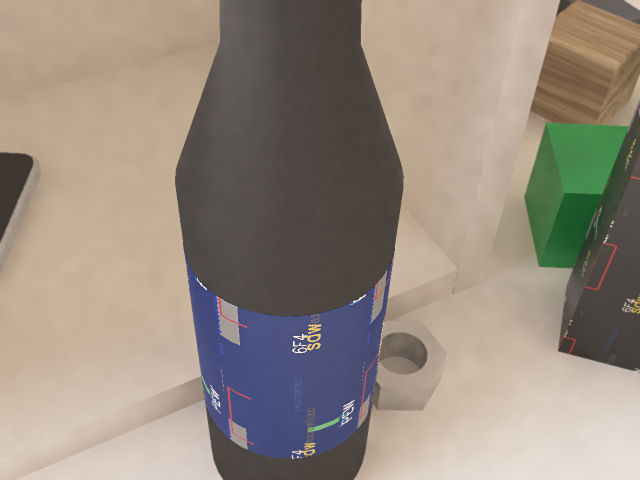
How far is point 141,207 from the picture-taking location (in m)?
0.372

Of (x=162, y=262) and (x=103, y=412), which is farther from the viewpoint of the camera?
(x=162, y=262)

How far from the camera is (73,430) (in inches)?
11.54

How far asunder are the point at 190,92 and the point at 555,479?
267mm

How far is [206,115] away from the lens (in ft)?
0.613

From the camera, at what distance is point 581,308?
1.050ft

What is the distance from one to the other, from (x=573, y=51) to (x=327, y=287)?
0.276 m

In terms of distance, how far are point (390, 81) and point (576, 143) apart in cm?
9.1

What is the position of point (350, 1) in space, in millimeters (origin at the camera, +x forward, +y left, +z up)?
(165, -6, 49)

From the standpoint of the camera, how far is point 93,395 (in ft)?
0.992

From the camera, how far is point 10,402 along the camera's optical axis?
11.78 inches

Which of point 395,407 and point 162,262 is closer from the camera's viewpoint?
point 395,407

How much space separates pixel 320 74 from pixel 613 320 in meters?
0.200

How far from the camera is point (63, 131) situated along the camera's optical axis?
0.408 m

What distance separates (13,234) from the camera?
0.353 m

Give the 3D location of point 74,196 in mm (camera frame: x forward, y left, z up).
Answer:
(376, 115, 20)

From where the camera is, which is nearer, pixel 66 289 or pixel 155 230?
pixel 66 289
